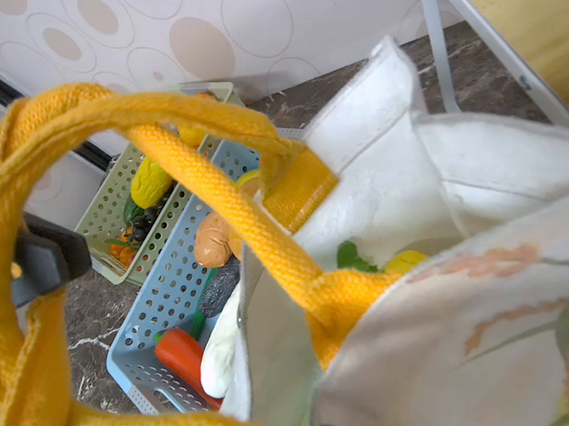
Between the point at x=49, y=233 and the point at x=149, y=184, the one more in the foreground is the point at x=49, y=233.
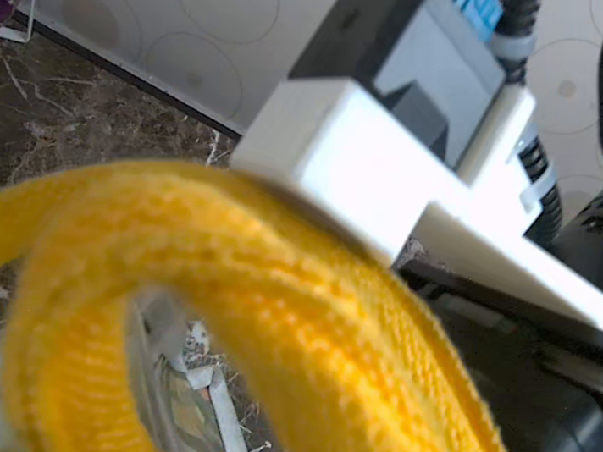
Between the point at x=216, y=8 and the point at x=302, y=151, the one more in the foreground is the point at x=302, y=151.
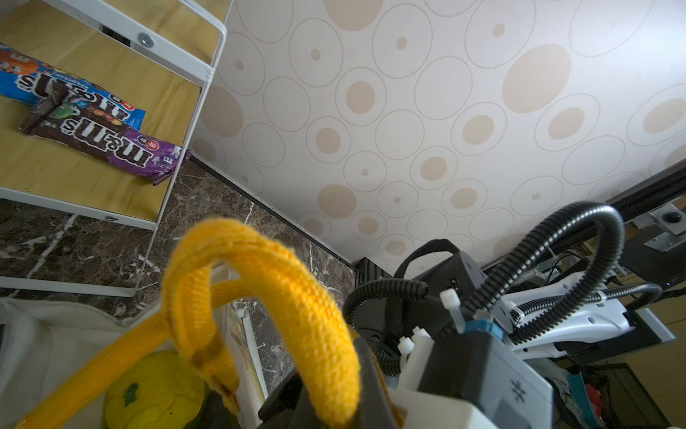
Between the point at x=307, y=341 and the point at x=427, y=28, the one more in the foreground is the point at x=307, y=341.
